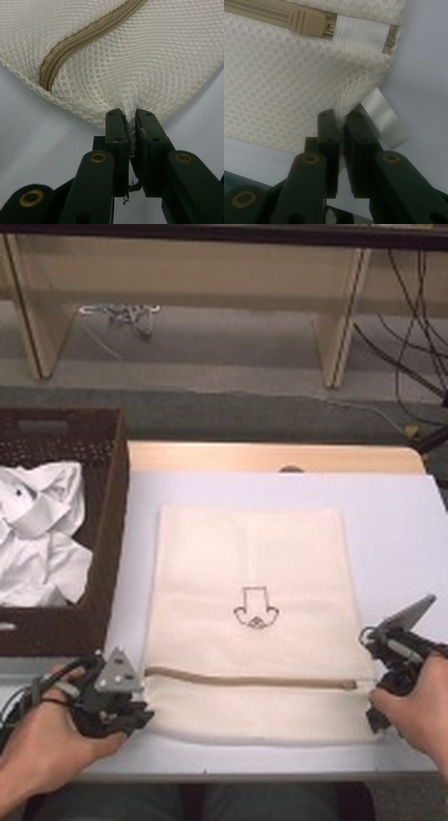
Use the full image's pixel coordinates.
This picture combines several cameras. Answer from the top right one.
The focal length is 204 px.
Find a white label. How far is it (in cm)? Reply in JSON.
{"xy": [383, 119], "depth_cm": 9.1}
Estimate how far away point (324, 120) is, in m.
0.091
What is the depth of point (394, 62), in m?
0.102
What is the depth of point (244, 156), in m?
0.134
